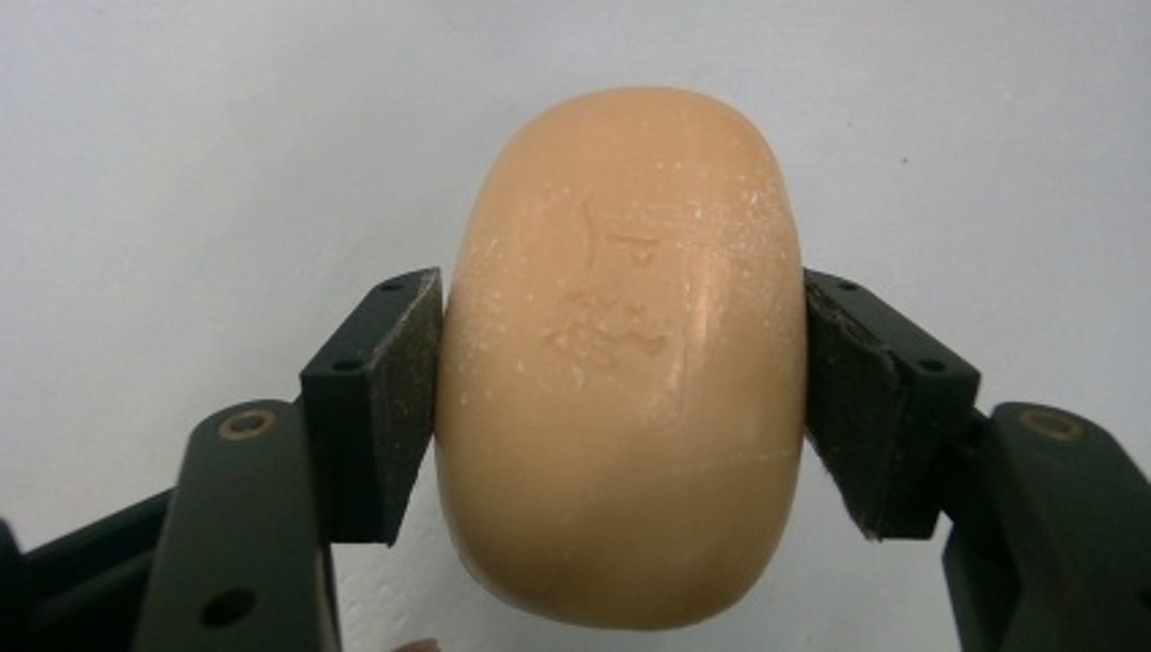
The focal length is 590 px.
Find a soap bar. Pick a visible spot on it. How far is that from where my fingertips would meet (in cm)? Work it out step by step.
Where the fingertips would meet: pixel (601, 300), depth ≈ 10.8 cm
Soap bar: pixel (625, 349), depth ≈ 8.2 cm
Forward = object depth - fingertip depth = 8.2 - 10.8 = -2.6 cm
Right of the fingertips ≈ 0.2 cm
Down from the fingertips ≈ 0.8 cm
Total distance = √(forward² + right² + down²) = √((-2.6)² + 0.2² + 0.8²) = 2.7 cm
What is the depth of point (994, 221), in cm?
17.3
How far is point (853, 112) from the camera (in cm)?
17.8
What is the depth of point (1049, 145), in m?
0.177
